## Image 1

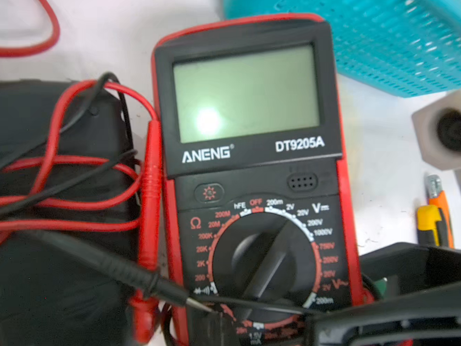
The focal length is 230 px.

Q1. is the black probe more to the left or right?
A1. left

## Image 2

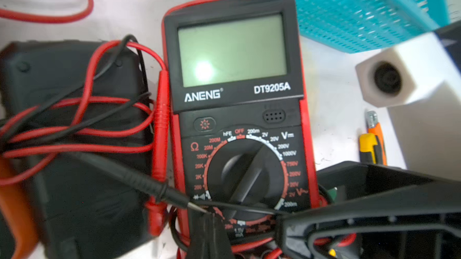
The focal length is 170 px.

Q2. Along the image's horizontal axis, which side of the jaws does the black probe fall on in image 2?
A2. left

